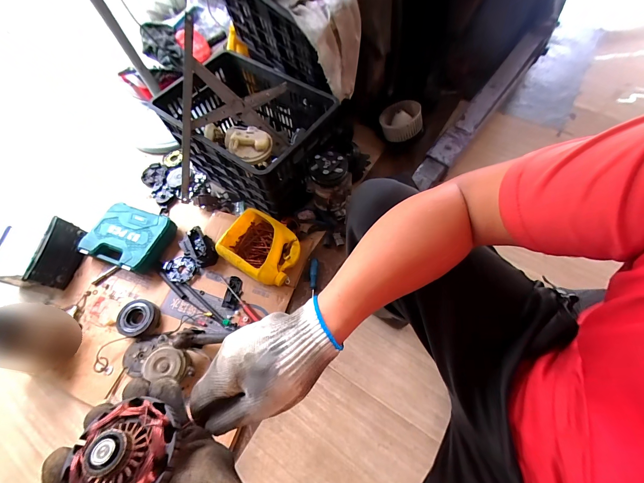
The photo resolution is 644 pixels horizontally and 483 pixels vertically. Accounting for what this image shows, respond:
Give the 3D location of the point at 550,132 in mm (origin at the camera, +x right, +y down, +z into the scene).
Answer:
(1013, -485, 1215)

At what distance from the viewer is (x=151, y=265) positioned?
859 millimetres

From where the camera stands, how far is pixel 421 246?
27.9 centimetres

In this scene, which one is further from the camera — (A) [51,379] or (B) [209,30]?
(B) [209,30]

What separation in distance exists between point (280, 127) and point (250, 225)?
44.3 cm

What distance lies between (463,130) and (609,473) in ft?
3.393

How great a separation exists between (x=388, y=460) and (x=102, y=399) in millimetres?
758

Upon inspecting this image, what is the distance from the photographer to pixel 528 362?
0.362 m

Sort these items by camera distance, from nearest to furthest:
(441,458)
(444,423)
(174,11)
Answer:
(441,458) < (444,423) < (174,11)

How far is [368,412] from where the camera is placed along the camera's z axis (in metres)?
0.695

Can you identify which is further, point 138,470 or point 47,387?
point 47,387

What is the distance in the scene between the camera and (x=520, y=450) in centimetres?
32.5

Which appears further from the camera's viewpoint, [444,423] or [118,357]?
[118,357]

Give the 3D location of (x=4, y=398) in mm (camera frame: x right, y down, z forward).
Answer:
(-879, 435, 756)

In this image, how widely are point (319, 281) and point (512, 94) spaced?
49.59 inches

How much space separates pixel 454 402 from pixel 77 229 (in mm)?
1172

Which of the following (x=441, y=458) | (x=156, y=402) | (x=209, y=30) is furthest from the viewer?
(x=209, y=30)

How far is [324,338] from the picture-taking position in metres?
0.238

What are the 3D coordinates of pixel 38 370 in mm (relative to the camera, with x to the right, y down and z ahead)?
(-762, 345, 734)

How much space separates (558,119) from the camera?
4.100 feet

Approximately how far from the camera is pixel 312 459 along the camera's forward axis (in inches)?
26.07

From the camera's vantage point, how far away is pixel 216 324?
2.616ft

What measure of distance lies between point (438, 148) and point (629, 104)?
115.4 centimetres
